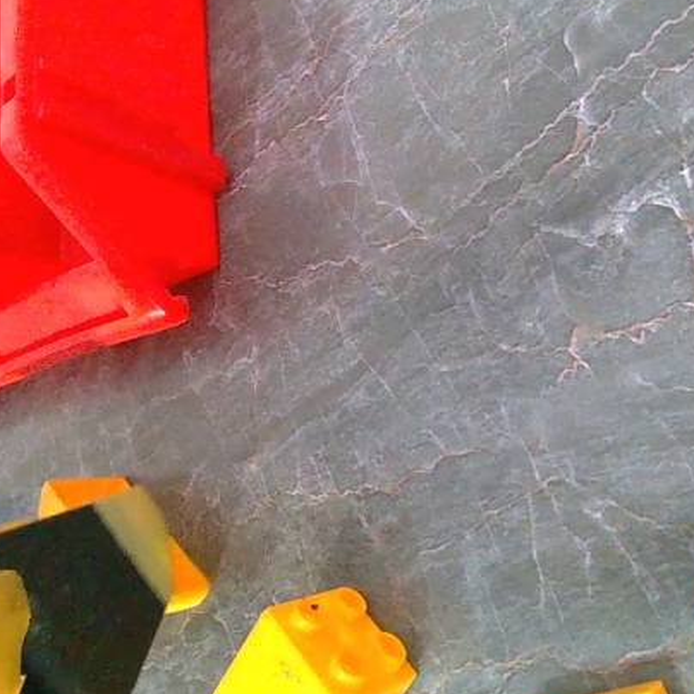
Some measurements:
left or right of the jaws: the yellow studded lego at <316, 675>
Hmm, left.
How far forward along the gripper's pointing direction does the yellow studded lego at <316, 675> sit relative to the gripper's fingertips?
Close to 3.8 cm.
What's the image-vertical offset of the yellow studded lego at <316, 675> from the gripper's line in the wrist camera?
Should be 6.3 cm down.
